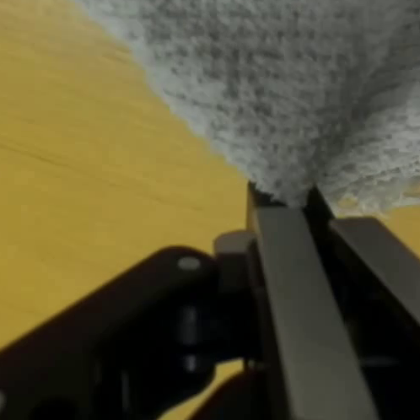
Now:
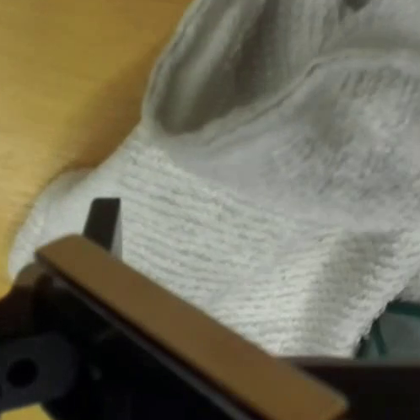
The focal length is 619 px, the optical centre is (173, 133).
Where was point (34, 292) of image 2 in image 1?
on the gripper
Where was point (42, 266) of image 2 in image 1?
on the gripper
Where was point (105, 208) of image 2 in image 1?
on the gripper
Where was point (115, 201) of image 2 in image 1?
on the gripper
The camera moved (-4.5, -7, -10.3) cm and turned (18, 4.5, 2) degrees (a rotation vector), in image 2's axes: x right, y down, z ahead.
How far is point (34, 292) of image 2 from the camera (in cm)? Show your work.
Same point in image 1: it moves with the camera, so can't triangulate
Depth by eye ≈ 11.1 cm
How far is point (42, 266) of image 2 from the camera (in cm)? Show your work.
Same point in image 1: it moves with the camera, so can't triangulate
Depth by eye ≈ 11.5 cm
